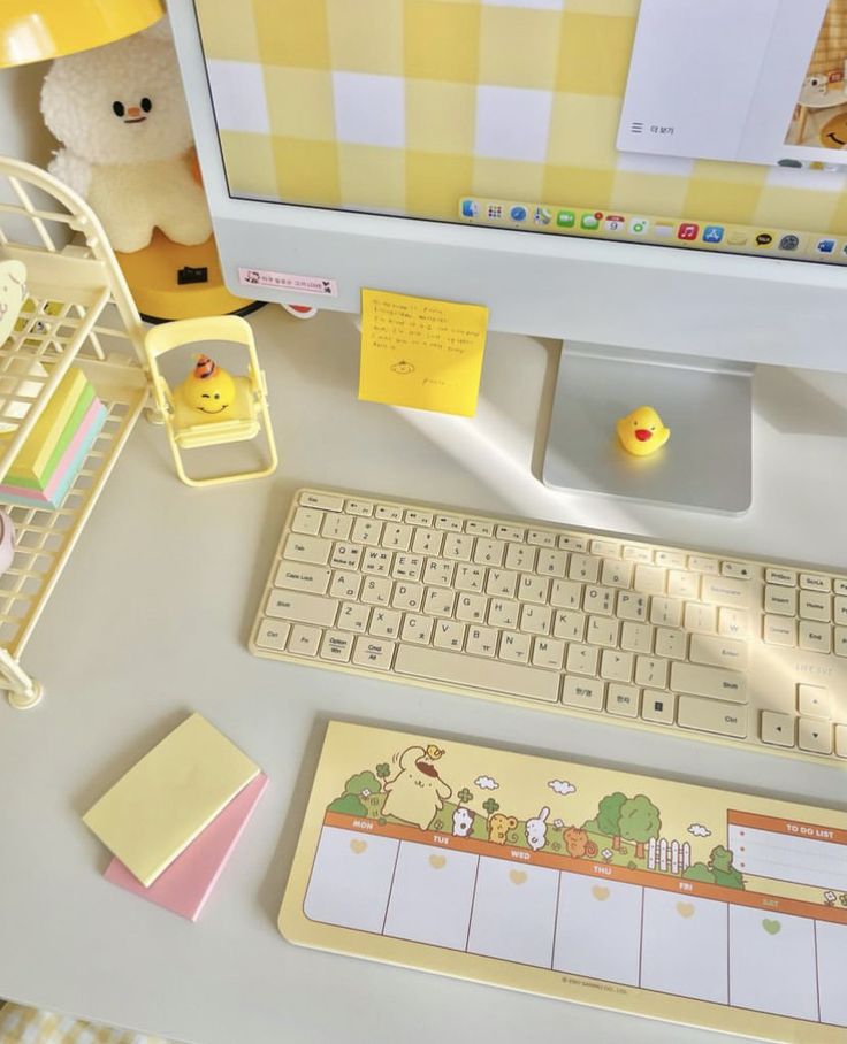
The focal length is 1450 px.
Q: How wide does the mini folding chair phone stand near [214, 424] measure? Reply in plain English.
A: Probably around 7.5 centimetres.
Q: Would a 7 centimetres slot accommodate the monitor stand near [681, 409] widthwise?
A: no
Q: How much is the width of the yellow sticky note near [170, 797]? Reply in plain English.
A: I'd say 5.5 centimetres.
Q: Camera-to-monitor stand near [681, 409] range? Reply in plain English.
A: Maybe 100.0 centimetres.
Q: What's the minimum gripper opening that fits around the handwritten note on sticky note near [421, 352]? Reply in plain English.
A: Best guess: 7.5 centimetres.
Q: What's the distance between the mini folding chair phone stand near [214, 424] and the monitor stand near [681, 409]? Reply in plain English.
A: Straight line: 31.9 centimetres.
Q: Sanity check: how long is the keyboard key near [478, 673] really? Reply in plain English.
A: About 10.1 centimetres, I think.
